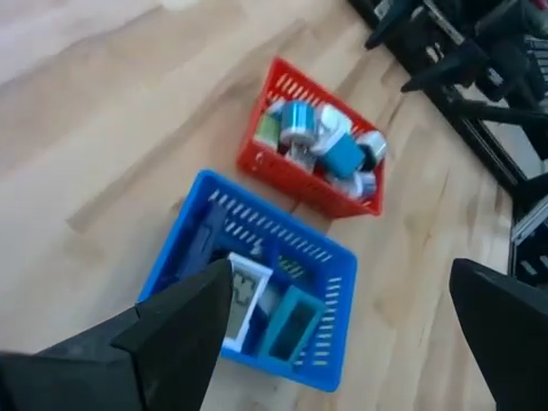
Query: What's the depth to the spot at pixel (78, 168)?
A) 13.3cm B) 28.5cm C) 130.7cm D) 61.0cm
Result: B
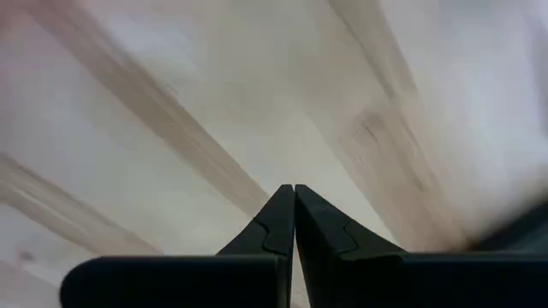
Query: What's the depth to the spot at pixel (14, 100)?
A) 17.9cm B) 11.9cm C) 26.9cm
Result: B
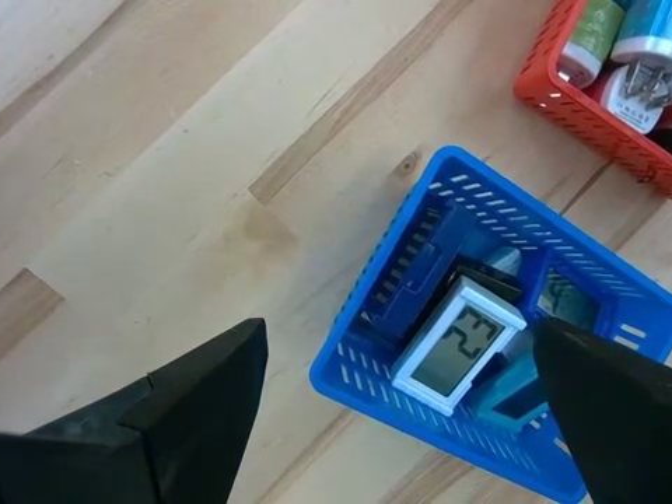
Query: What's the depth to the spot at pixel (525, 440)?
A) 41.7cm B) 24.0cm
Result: B
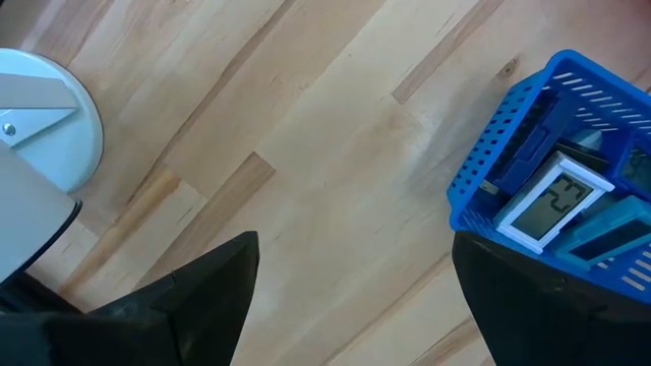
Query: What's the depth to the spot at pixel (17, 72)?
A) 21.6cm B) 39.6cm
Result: A
